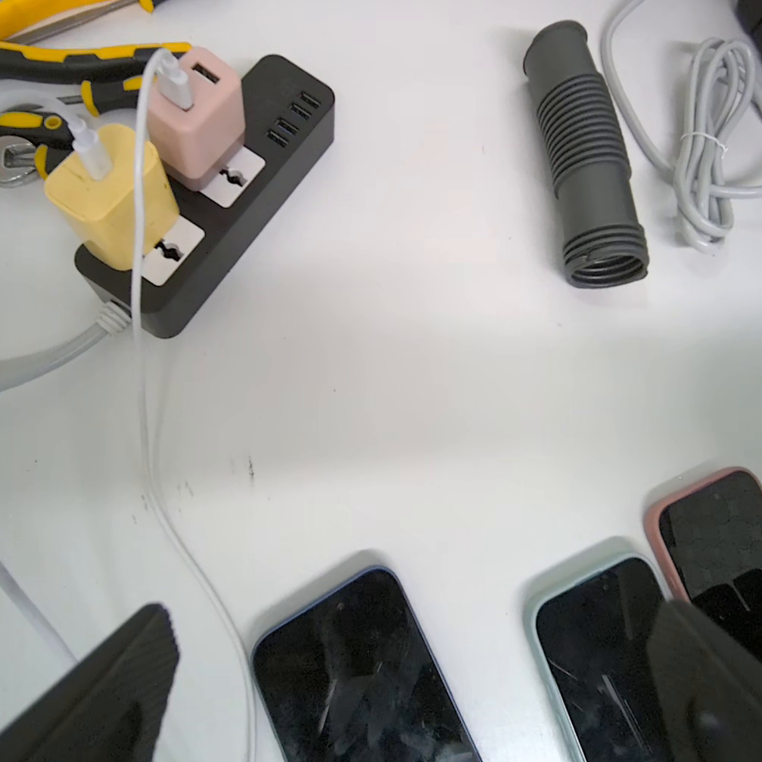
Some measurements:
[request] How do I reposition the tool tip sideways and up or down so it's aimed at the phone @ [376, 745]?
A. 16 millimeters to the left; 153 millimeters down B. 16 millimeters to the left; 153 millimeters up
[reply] A.
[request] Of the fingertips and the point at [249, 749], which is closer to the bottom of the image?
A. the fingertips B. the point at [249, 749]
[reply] B.
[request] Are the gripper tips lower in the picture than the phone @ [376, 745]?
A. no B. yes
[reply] A.
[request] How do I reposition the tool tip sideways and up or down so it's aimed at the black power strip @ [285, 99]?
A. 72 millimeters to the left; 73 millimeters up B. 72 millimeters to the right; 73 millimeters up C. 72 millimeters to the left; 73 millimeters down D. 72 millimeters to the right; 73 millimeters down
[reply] A.
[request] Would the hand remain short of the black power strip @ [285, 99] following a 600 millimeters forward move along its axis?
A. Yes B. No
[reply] B.
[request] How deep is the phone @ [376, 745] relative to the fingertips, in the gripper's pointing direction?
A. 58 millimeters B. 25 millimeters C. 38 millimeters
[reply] A.
